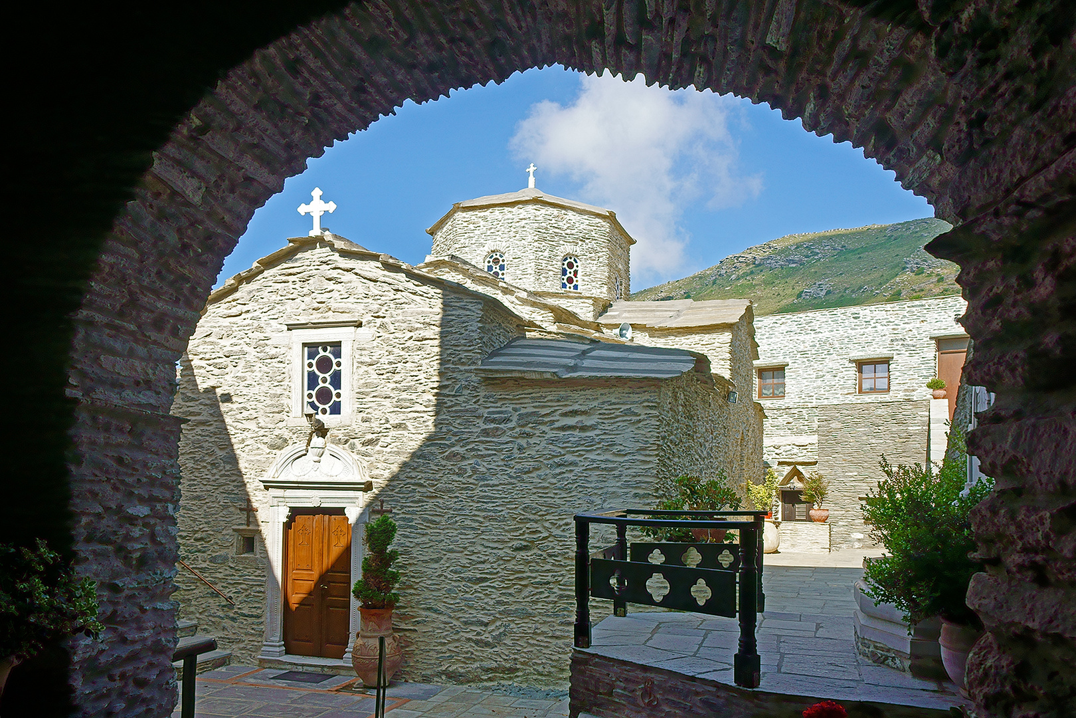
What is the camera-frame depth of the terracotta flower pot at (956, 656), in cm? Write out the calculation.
Opposite edges: (974, 627), (955, 684)
Actual size across the line of sight ≈ 27.6 cm
Size in the image = √((974 − 955)² + (684 − 627)²) = 60 px
Focal length ≈ 720 px
Distance from the camera = focal length × actual size ÷ size in the image = 720 × 27.6 ÷ 60 = 331.2 cm
